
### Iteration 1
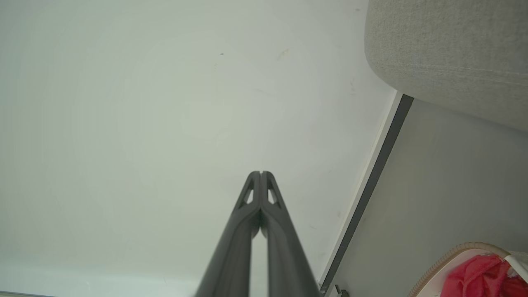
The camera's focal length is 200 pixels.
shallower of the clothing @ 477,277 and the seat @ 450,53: seat

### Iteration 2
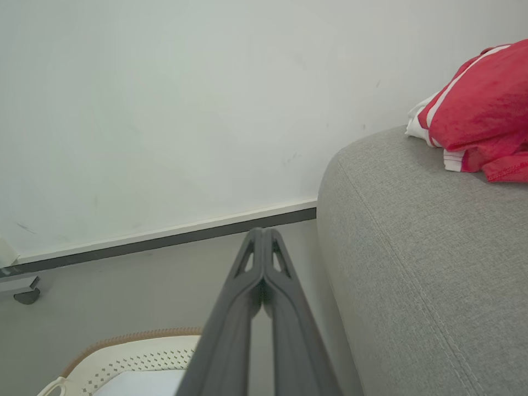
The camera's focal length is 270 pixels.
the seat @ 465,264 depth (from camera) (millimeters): 208
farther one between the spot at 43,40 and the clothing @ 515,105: spot at 43,40
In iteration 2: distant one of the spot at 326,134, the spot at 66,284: spot at 66,284
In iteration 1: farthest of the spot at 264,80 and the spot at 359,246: spot at 359,246
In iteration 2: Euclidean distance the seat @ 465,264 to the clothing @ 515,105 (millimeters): 143
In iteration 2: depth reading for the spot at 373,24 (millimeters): 559
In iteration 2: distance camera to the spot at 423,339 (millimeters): 197
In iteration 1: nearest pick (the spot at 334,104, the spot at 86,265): spot at 334,104
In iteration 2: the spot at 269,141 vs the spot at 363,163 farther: spot at 269,141
